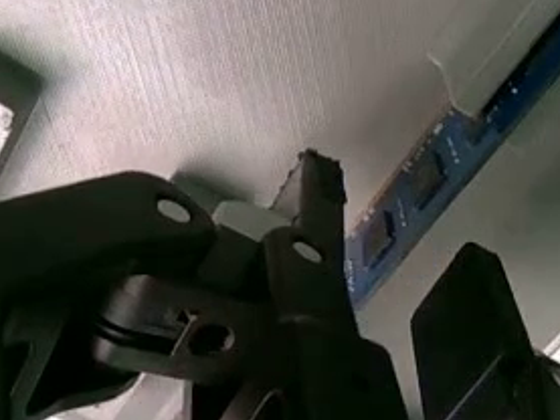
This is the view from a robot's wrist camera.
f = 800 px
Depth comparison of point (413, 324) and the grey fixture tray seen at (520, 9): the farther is point (413, 324).
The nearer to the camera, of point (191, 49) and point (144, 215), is point (144, 215).
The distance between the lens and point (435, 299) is 0.155m.
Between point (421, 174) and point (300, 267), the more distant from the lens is point (421, 174).
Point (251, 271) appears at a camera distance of 0.117m.
